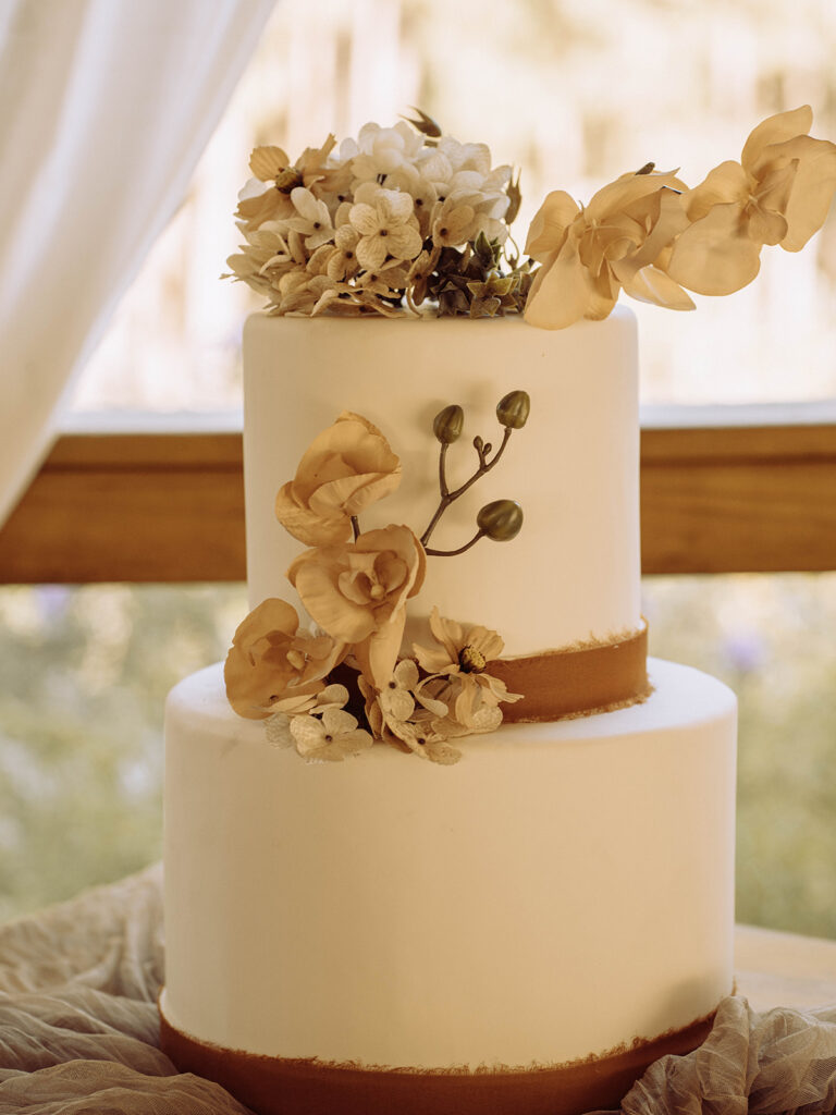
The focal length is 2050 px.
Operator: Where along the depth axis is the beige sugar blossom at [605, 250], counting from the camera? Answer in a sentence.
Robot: Relative to the camera, the beige sugar blossom at [605, 250] sits at a depth of 0.845 m.
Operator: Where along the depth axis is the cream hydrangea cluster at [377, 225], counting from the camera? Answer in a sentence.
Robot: Relative to the camera, the cream hydrangea cluster at [377, 225] sits at a depth of 0.857 m.
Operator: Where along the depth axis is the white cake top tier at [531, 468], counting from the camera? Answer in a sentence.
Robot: Relative to the camera, the white cake top tier at [531, 468] sits at a depth of 0.874 m.
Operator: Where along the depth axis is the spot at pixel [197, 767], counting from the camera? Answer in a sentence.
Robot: Relative to the camera, the spot at pixel [197, 767] sits at a depth of 0.903 m.
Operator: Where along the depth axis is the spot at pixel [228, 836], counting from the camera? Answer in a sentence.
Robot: Relative to the camera, the spot at pixel [228, 836] sits at a depth of 0.890 m.
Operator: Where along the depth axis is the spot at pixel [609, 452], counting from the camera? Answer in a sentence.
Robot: Relative to the camera, the spot at pixel [609, 452] sits at a depth of 0.897 m.
